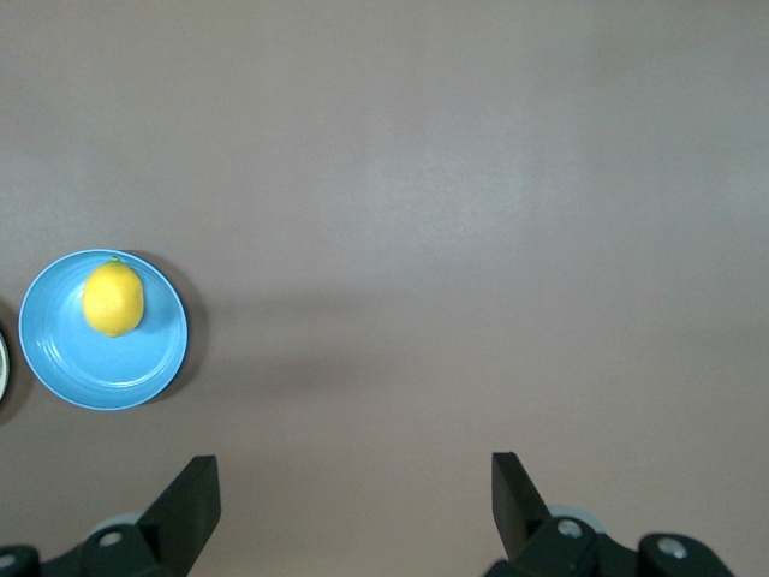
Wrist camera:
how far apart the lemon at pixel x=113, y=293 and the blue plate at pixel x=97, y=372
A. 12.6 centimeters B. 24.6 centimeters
A
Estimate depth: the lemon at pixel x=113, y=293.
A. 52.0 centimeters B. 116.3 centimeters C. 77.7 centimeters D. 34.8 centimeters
A
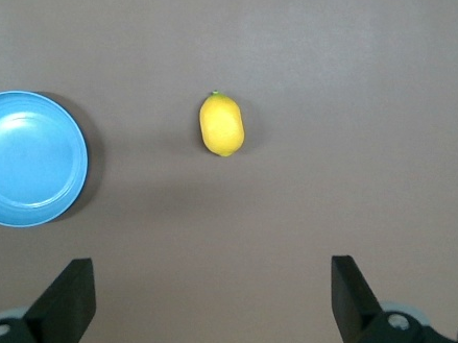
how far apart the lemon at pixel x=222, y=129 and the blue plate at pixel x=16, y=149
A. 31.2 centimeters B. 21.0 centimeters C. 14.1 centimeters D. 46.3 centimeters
A
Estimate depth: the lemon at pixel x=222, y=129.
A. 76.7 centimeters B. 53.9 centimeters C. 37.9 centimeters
B
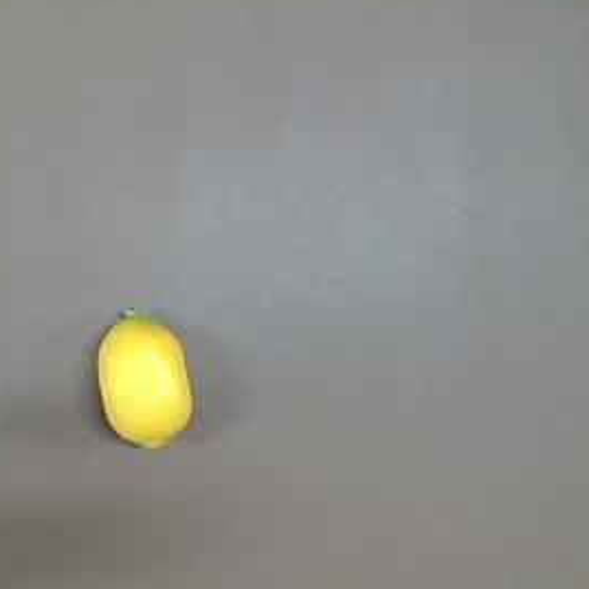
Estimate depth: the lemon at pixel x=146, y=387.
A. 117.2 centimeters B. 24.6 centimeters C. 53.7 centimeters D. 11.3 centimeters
C
